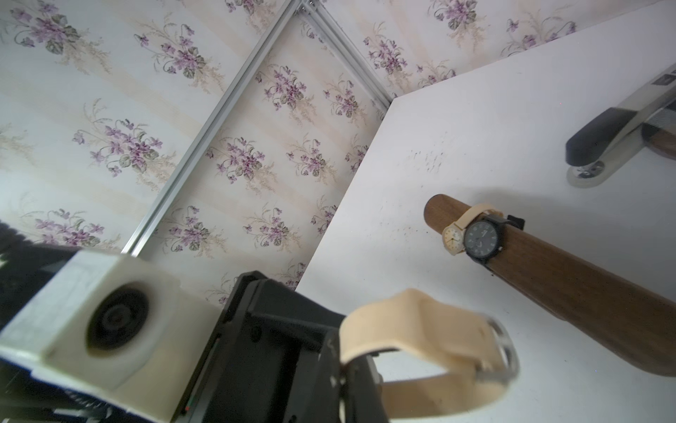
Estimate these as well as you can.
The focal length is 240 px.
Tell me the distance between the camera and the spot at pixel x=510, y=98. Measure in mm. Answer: 446 millimeters.
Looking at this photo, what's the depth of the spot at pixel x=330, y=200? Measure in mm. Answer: 789 millimeters.
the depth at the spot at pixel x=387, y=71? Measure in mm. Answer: 740 millimeters.
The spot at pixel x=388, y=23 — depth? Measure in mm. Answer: 614 millimeters.
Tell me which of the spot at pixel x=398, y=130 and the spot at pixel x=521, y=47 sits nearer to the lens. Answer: The spot at pixel x=521, y=47.
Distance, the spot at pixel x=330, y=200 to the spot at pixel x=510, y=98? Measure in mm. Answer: 519 millimeters.
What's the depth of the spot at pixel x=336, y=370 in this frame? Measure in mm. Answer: 73 millimeters.
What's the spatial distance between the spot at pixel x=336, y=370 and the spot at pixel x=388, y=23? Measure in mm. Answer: 744 millimeters.
